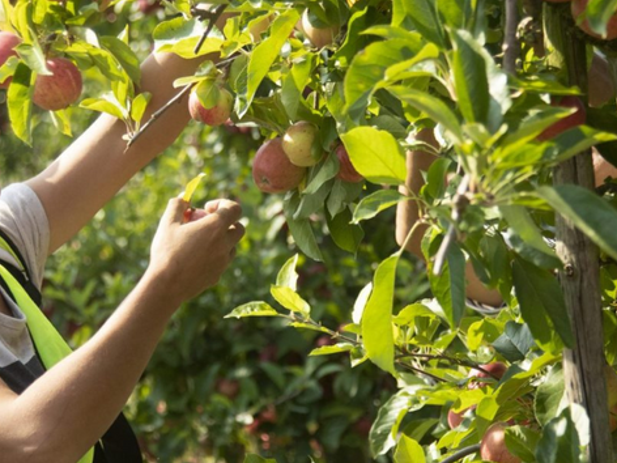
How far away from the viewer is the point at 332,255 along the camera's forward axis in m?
3.26

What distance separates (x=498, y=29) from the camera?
1.35 m

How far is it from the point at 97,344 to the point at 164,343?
209 cm

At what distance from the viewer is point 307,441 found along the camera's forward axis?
3.56m

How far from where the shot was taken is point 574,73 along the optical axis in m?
1.25

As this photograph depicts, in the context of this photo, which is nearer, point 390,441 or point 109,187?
point 390,441

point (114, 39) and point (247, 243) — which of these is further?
point (247, 243)

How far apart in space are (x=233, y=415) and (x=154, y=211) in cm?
87

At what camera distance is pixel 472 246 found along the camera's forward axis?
1.08 meters

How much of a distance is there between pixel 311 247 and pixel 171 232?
161 millimetres

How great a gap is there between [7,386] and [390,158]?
26.4 inches

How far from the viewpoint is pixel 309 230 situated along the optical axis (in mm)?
1513

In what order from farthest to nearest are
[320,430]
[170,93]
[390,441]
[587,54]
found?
[320,430] > [170,93] > [390,441] > [587,54]

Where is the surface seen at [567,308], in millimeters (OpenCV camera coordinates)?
(236, 70, 1229)

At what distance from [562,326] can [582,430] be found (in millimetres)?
96

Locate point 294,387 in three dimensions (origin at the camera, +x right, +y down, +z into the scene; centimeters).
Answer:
(-3, 39, 340)

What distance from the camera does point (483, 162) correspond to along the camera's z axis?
1.00 meters

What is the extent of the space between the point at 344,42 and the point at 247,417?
7.19ft

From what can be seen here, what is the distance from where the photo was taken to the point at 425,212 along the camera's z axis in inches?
44.1

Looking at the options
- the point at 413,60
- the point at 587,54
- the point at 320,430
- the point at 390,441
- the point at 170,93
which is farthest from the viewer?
the point at 320,430

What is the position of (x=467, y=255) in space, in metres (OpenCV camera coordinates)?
(0.14, 0.02, 1.19)

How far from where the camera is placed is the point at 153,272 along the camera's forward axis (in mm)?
1511

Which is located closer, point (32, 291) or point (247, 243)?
point (32, 291)
